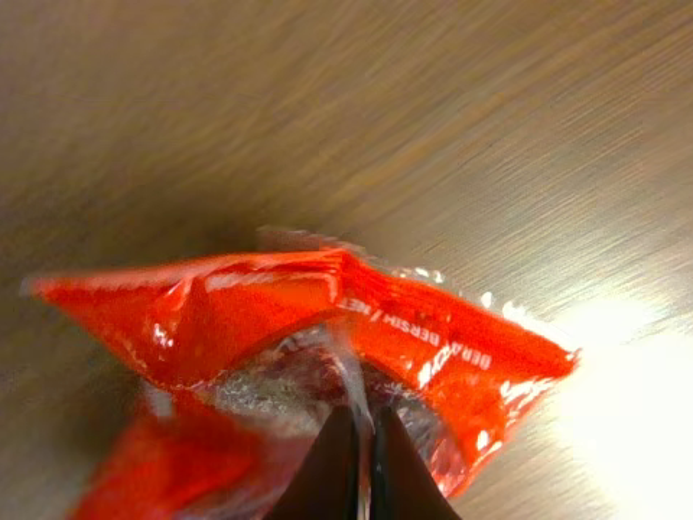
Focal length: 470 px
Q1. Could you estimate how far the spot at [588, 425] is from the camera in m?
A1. 0.162

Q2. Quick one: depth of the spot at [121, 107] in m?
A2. 0.132

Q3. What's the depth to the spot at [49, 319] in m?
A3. 0.135

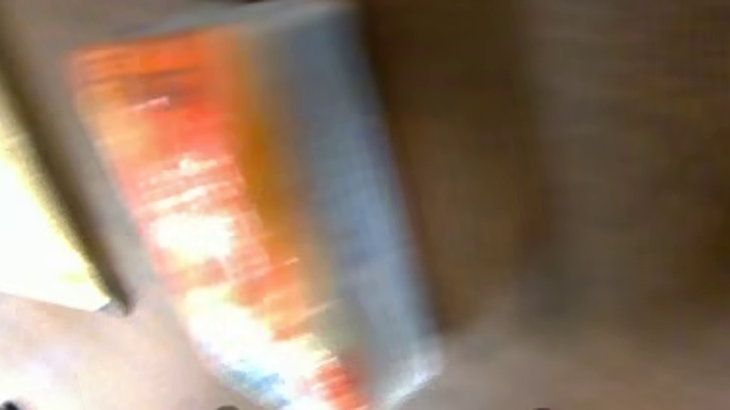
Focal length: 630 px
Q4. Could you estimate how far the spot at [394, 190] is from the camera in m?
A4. 0.114

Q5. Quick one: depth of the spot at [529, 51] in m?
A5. 0.083

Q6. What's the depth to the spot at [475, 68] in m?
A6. 0.090

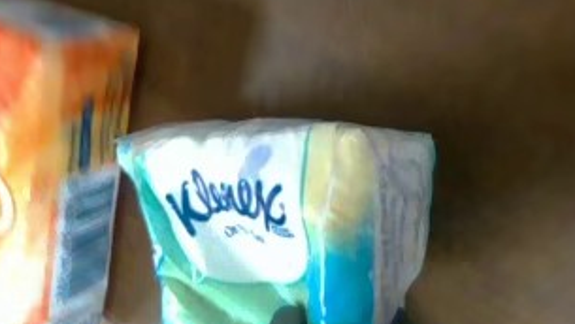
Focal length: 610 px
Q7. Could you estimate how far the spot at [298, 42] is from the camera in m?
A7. 0.114

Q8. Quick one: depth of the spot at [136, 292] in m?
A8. 0.149

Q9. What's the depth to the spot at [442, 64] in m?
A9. 0.102

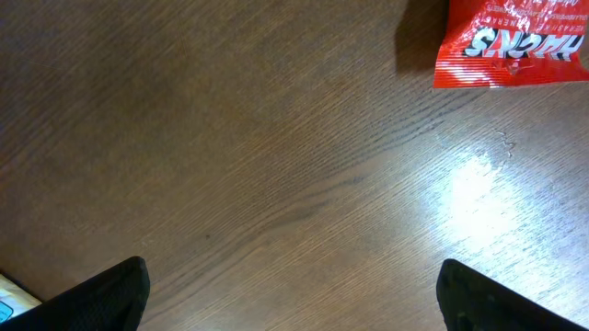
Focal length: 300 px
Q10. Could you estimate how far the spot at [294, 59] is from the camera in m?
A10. 0.224

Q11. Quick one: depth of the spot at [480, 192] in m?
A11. 0.253

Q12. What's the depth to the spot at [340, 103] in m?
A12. 0.233

